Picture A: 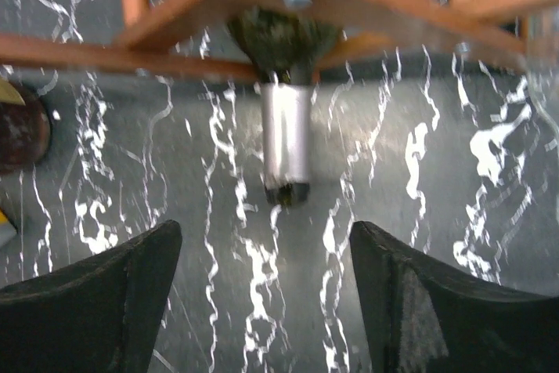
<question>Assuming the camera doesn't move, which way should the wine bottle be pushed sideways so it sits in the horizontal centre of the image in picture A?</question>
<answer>right</answer>
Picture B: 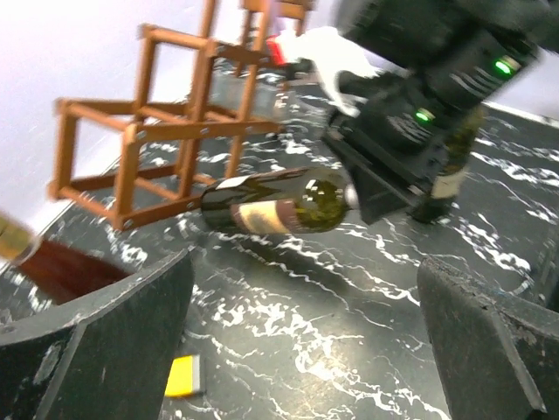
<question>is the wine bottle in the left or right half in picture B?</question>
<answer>right</answer>
